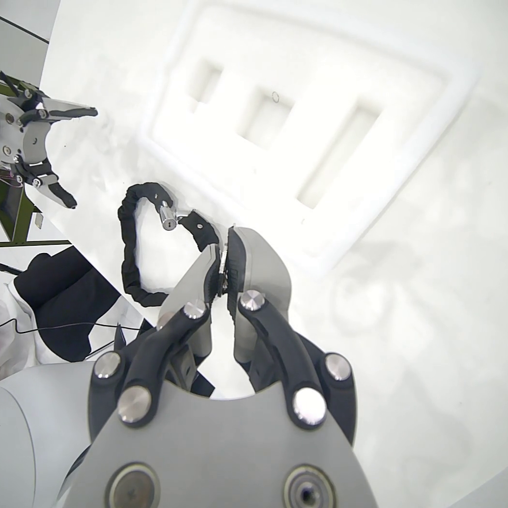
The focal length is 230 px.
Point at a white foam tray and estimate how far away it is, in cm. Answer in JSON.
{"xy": [299, 116], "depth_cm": 21.9}
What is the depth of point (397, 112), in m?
0.177
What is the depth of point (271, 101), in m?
0.236
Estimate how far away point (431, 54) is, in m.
0.159
